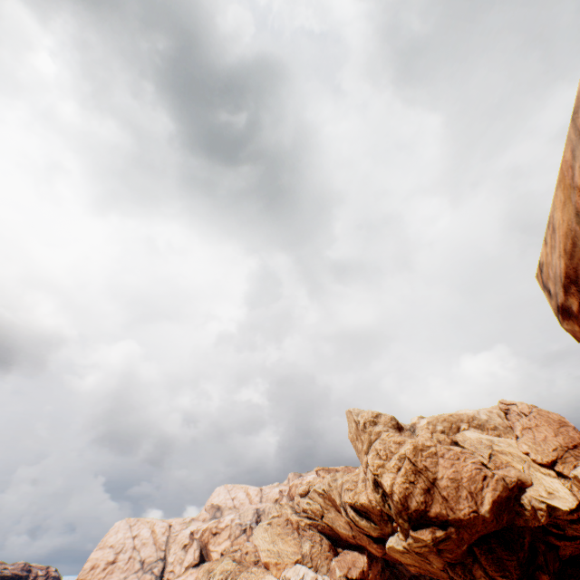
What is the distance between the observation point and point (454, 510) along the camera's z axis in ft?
156

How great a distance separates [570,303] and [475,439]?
7208 centimetres

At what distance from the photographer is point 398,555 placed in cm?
6569

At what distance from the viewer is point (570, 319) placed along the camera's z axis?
12.2 ft

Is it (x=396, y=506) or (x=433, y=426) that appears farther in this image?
(x=433, y=426)

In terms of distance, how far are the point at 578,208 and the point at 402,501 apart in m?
62.7

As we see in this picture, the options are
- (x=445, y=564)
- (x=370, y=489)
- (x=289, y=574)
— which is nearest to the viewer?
(x=445, y=564)

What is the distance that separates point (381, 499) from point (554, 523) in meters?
28.0

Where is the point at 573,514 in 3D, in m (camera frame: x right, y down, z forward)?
(45.87, 36.33, 46.97)

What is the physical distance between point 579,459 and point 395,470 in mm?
32225

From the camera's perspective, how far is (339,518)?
7900 cm

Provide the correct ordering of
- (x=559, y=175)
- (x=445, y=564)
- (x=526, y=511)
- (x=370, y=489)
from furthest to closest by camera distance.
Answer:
1. (x=370, y=489)
2. (x=445, y=564)
3. (x=526, y=511)
4. (x=559, y=175)

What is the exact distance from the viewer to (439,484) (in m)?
50.0

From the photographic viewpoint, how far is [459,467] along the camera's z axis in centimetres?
5100

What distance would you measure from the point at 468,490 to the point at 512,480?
8185 mm

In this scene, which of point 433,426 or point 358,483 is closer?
point 433,426

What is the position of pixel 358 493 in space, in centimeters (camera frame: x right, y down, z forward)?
(1683, 5003, 7131)

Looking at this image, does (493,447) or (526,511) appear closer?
(526,511)

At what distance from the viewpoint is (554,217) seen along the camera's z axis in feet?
12.5

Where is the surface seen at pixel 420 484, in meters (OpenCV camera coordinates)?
(22.97, 34.10, 50.88)

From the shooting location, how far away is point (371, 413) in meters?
68.8

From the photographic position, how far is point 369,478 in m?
58.2

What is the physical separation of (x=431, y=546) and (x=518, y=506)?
640 inches
